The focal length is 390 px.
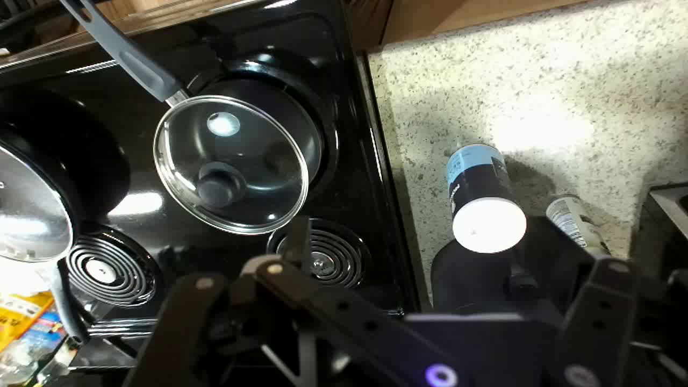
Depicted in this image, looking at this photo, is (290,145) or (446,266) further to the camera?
(446,266)

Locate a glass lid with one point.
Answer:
(258,135)

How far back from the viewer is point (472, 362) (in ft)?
0.272

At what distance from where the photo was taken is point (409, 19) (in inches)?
20.35

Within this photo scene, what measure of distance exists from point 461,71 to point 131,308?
823 millimetres

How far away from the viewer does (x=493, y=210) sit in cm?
47.4

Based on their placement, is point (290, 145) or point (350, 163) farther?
point (350, 163)

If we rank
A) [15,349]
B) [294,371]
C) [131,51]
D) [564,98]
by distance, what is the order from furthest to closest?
1. [15,349]
2. [564,98]
3. [131,51]
4. [294,371]

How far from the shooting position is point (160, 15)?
19.93 inches

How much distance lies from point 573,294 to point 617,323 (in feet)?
0.146

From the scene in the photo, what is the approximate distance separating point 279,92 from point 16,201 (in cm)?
48.5

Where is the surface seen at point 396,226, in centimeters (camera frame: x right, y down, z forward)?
(8.0, 5.1, 63.0)

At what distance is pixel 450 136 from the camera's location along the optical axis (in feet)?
1.902

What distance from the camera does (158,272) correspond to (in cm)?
78.4

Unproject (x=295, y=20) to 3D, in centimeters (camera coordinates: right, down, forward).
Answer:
(-6.0, -20.7, 46.7)

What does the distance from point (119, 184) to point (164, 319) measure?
673 millimetres

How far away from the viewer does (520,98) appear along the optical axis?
1.749 feet

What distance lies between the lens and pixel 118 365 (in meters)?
0.911
